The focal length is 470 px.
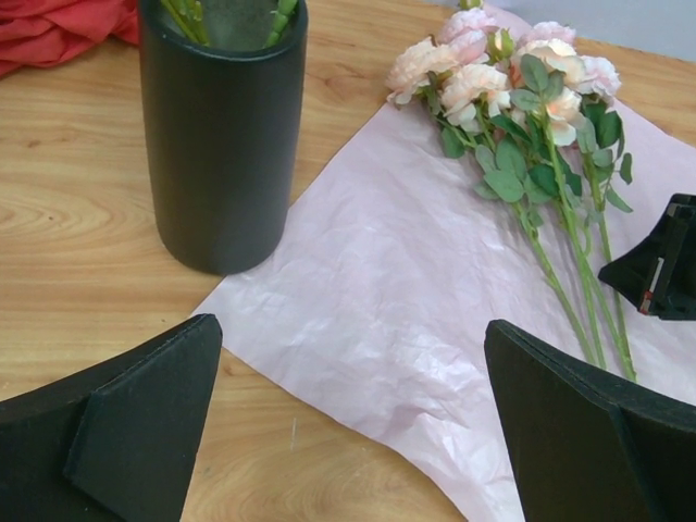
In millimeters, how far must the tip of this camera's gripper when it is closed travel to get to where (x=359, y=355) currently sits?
226

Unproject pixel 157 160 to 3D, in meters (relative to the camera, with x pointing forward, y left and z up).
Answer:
(0.263, 0.107, 0.056)

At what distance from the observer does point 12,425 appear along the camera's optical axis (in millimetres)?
62

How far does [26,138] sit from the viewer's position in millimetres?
373

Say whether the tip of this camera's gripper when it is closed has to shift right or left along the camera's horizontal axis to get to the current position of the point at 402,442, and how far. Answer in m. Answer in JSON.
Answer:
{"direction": "right", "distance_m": 0.038}

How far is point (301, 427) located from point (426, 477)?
0.102m

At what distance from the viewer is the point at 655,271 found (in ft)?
1.202

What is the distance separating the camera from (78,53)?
0.400 m

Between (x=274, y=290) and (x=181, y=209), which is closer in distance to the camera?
(x=181, y=209)

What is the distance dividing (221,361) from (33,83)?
0.287 metres

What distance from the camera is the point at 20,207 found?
1.153 ft

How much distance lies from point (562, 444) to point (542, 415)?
0.011m

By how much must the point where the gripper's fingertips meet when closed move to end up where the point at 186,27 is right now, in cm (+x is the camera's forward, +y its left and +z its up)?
(5.6, 7.1, 12.2)

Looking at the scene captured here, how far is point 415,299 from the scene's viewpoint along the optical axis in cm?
39.8

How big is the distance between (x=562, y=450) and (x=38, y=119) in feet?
1.451

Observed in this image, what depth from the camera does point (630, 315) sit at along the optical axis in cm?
45.4

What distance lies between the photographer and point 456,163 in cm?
47.6

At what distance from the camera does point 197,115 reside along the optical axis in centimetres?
21.6

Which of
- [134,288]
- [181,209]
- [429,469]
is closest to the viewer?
[181,209]

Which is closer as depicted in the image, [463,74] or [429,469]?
[429,469]

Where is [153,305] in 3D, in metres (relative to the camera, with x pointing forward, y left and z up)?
(0.348, 0.144, -0.033)

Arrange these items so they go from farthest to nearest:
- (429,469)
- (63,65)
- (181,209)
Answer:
(63,65) > (429,469) > (181,209)

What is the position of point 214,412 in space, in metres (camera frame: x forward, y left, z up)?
(0.330, 0.094, -0.107)

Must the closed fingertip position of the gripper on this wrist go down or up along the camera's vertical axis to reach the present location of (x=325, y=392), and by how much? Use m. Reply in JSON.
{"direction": "down", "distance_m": 0.078}

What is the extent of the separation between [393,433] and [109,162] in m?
0.309

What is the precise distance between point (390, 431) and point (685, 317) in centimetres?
25.7

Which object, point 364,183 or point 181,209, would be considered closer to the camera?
point 181,209
